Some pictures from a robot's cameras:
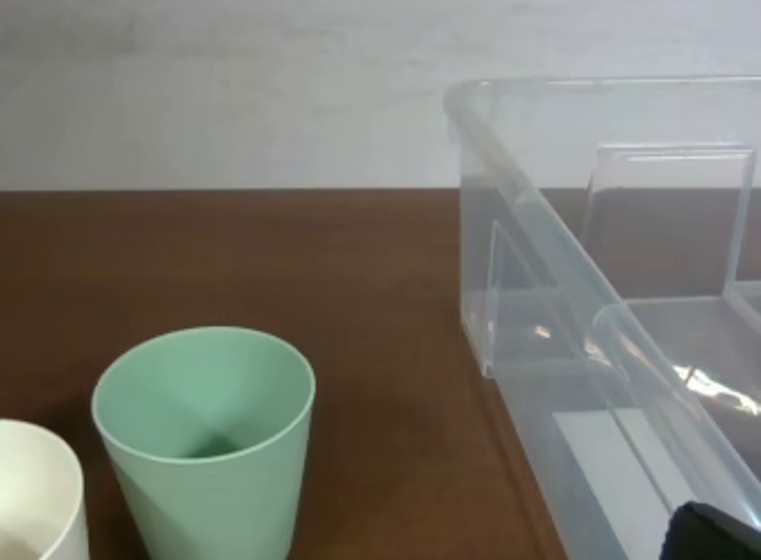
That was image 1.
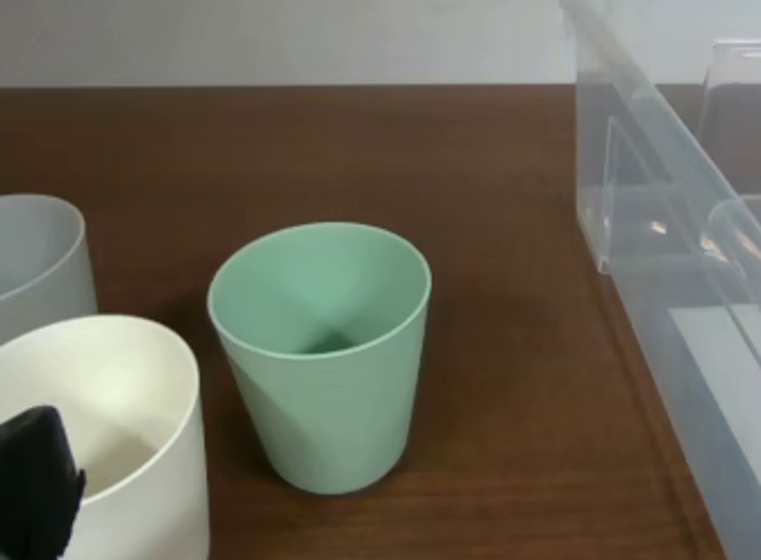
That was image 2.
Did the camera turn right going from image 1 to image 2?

No.

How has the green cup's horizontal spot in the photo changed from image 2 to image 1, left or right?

Left.

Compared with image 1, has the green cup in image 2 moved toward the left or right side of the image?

Right.

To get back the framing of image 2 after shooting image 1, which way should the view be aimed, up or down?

Down.

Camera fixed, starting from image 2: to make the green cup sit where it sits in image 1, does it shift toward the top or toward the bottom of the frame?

Toward the bottom.

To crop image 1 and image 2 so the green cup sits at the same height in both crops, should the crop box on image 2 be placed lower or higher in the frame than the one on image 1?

Higher.

